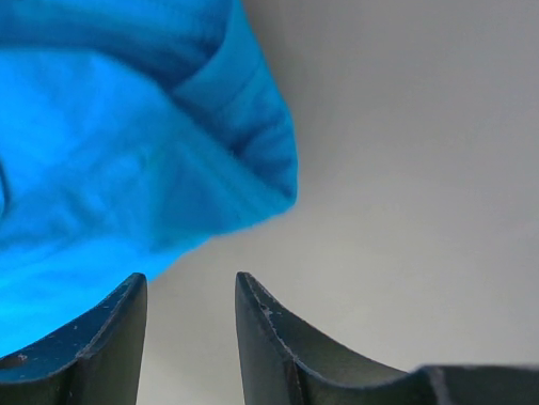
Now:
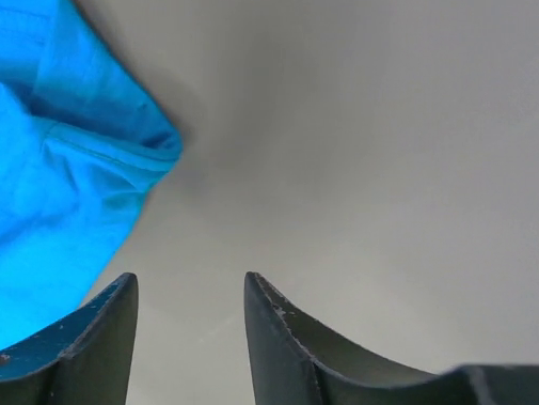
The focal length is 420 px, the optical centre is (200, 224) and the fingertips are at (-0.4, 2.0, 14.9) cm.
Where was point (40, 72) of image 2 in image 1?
[198, 74]
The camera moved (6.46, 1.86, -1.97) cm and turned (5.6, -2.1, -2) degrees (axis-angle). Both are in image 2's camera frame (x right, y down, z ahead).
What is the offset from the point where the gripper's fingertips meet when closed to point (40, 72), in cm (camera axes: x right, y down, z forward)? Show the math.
In image 1: (198, 74)
Lens distortion: small
With the camera's turn undone = (198, 74) rotated by (-5.6, 2.1, 2) degrees = (218, 119)
Shift in x = 218 - 40 = 178 px
Pixels from centre = 218 - 200 = 18 px
Depth = (focal length · move right - pixels from centre · move ahead) / shift = (420 · 6.46 - 18 · (-1.97)) / 178 = (2713.2 - (-35.46)) / 178 = 2748.66 / 178 = 15.4 cm
Right of the camera ≈ -6.0 cm
Down from the camera ≈ -5.7 cm
From the fingertips = (right, down, depth) - fingertips = (-6.0, -5.7, 15.4) - (-0.4, 2.0, 14.9) = (-5.6, -7.7, 0.5) cm
Between the fingers? no
